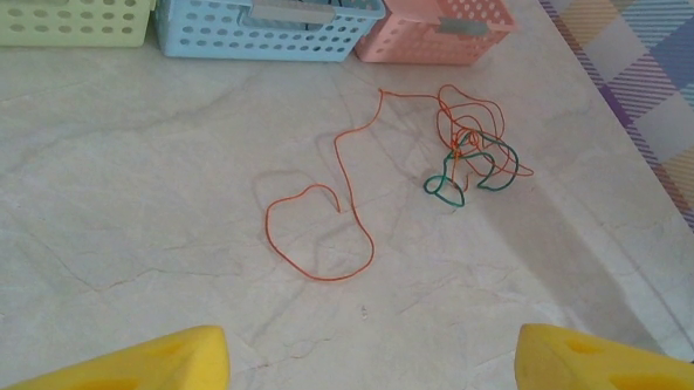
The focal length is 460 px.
Say the move that gets the fingers lined up with the blue basket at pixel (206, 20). No need to be exact.
left by 13 cm, up by 2 cm
From the fingertips, how far forward (along the gripper axis) is the blue basket? No need to be exact.
33 cm
